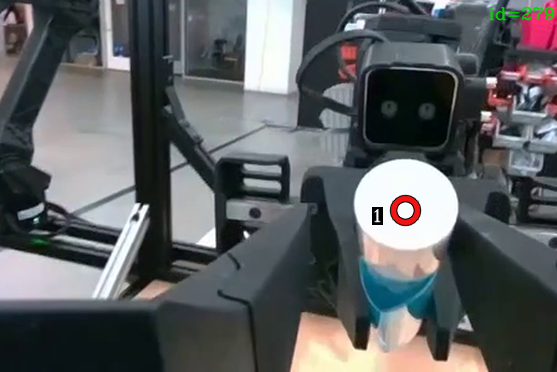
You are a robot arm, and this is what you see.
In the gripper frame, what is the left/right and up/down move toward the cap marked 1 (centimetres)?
Right 0.4 centimetres, up 1.4 centimetres
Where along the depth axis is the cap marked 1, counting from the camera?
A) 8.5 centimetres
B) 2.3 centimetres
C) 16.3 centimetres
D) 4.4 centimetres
A
